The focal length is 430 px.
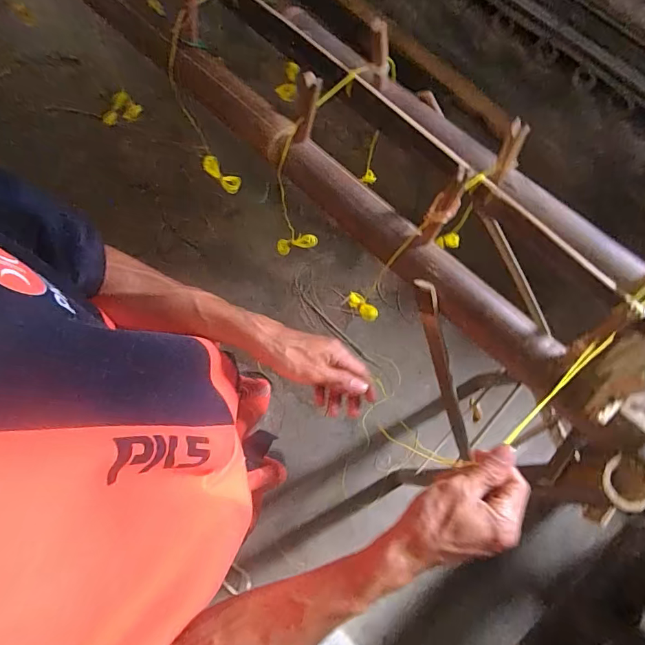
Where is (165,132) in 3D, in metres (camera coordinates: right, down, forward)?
(-0.510, -0.617, 1.382)

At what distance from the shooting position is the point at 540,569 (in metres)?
1.113

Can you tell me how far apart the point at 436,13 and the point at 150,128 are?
102.0 cm

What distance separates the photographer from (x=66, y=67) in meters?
1.318

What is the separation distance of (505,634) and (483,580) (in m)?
0.121

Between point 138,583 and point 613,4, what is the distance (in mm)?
1496

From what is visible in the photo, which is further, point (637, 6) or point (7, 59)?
point (7, 59)

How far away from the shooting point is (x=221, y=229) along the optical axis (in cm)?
141.9

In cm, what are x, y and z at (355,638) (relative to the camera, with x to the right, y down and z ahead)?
(8.4, 79.1, 106.6)

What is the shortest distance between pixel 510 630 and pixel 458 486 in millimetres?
1075

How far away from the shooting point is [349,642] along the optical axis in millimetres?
1046

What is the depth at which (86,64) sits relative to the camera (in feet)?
4.329

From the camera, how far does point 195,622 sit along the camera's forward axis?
0.322m

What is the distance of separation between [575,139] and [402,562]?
1.527m

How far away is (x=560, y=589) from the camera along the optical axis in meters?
1.057

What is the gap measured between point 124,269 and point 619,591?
1.256 m

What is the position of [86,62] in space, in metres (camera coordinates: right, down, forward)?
(-0.731, -0.805, 1.316)

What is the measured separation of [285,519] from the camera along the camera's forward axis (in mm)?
1182

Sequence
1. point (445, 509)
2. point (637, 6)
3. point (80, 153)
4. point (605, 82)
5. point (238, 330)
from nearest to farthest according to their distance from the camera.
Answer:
point (445, 509) → point (238, 330) → point (637, 6) → point (605, 82) → point (80, 153)

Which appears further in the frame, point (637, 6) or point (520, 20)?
point (520, 20)

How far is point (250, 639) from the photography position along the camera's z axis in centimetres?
29.9

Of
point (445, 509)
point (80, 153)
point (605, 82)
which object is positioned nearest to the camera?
point (445, 509)
